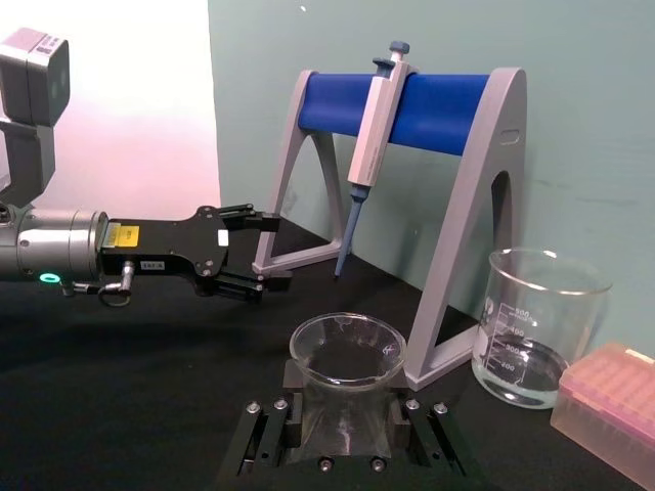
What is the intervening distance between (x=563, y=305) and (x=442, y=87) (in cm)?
20.7

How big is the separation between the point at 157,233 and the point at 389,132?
23.2cm

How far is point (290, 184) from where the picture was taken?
0.774m

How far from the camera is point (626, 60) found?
32.0cm

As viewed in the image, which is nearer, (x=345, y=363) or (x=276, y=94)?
(x=345, y=363)

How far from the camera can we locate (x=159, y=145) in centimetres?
96.1

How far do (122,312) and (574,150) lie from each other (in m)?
0.496

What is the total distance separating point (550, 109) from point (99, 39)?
87.6 centimetres

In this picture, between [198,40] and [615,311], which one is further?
[198,40]

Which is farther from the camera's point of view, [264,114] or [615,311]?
[264,114]

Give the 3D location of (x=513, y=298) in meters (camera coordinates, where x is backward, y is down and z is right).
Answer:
(-0.323, 0.042, 0.151)

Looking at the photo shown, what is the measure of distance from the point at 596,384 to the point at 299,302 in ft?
1.019

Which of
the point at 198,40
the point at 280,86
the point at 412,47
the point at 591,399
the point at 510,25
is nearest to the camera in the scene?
the point at 591,399

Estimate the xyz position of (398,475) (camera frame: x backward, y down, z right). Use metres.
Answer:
(-0.106, 0.061, 0.019)

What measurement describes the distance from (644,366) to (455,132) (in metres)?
0.244

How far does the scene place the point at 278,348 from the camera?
409mm

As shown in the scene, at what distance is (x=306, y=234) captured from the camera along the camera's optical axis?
0.732 m

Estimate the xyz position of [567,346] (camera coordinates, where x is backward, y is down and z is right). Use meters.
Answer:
(-0.322, 0.081, 0.195)

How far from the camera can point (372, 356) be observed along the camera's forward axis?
17.4 cm

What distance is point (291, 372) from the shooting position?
0.519 feet

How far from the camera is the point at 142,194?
987 millimetres

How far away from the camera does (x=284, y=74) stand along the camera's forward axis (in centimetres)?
71.8

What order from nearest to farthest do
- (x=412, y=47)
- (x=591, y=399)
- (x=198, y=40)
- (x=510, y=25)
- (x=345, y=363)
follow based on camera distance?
(x=345, y=363)
(x=591, y=399)
(x=510, y=25)
(x=412, y=47)
(x=198, y=40)
